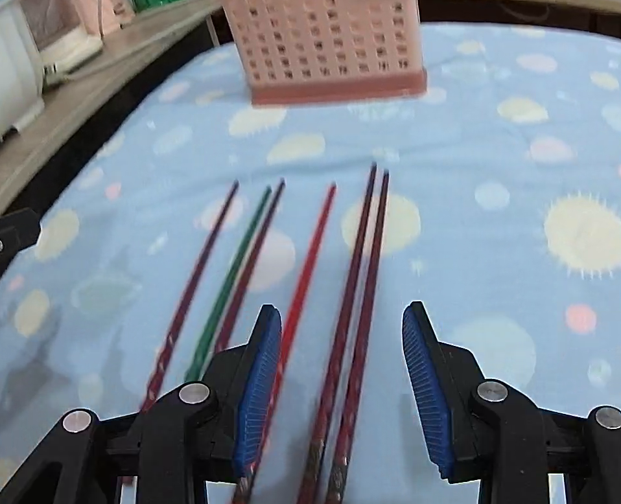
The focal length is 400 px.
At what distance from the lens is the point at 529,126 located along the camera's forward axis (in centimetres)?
29.0

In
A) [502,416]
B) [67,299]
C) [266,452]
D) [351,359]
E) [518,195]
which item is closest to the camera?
[502,416]

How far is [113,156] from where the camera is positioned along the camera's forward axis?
422mm

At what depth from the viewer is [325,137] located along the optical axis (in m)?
0.34

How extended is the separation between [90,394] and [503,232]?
29.3 centimetres

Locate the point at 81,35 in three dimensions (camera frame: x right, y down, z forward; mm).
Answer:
(-424, -374, 561)

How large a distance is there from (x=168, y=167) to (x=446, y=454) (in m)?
0.37

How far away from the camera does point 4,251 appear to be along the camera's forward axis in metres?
0.15

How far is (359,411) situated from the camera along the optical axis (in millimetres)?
191

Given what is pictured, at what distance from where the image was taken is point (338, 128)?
0.35 m

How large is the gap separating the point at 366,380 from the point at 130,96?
0.51 m

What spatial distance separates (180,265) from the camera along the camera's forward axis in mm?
286

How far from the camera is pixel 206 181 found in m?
0.34

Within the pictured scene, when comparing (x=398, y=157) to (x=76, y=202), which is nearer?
(x=398, y=157)

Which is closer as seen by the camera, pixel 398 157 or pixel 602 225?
pixel 602 225

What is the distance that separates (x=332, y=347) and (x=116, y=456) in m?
0.16

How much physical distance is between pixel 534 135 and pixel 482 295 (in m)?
0.16

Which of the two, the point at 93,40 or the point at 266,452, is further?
the point at 93,40

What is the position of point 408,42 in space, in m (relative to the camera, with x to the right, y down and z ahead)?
(0.088, -0.190, 0.322)

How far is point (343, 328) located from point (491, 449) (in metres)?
0.16

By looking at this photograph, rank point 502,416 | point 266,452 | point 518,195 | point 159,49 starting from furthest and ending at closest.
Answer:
point 159,49 → point 518,195 → point 266,452 → point 502,416

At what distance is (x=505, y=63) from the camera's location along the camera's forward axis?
0.37m

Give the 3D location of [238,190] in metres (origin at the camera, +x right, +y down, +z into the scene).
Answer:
(-0.059, -0.049, 0.324)
